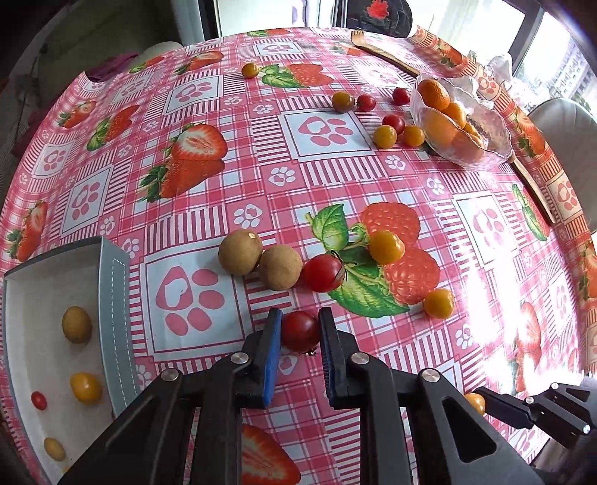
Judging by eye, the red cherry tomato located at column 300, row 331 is 10.6 centimeters from the camera.
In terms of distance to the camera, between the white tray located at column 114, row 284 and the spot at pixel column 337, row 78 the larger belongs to the spot at pixel column 337, row 78.
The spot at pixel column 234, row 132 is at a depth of 17.9 centimeters.
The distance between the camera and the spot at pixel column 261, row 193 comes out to 15.7 centimeters.
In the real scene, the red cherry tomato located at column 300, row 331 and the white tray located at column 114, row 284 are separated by 12.0 centimeters, point to point.
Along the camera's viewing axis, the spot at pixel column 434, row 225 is 15.6 centimeters out.
